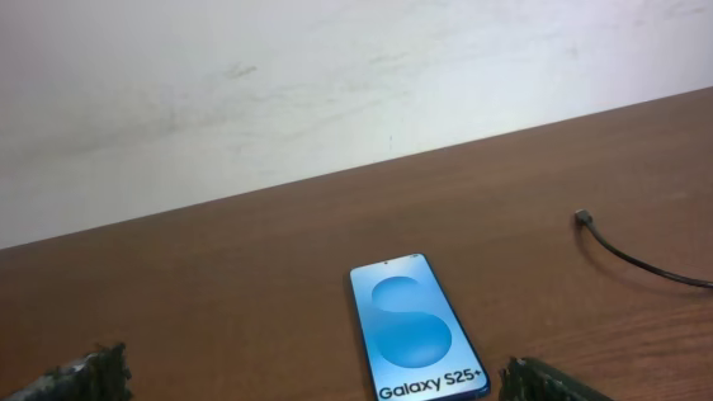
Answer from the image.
From the tips of the fingers, how far is it to the phone at <428, 372>? Use a full sentence. The gap between the jaw tips and the phone at <428, 372> is about 20.7 centimetres.
